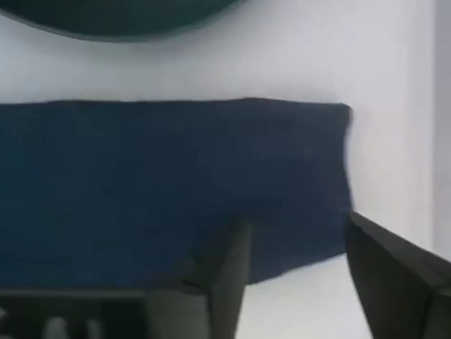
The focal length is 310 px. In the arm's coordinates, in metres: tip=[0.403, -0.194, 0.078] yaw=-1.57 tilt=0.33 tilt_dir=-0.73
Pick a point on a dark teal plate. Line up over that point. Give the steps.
Dark teal plate: at (109, 20)
Spot straight below the gripper: (262, 192)
Error right in the picture ≈ -0.075 m
Error up in the picture ≈ 0.084 m
Picture right, in the arm's axes = (cos(yaw), sin(yaw)) = (cos(-1.57), sin(-1.57)) = (0.001, -1.000)
Picture up, in the arm's axes = (-sin(yaw), cos(yaw)) = (1.000, 0.001)
Move = error right × picture right + error up × picture up = -0.075 × (0.001, -1.000) + 0.084 × (1.000, 0.001) = (0.084, 0.075) m
Target = tip + move = (0.403, -0.194) + (0.084, 0.075) = (0.487, -0.119) m
Distance to move = √(0.084² + 0.075²) = 0.113 m
Lined up to begin with (within 0.02 m)? 0.113 ≥ 0.02, so no
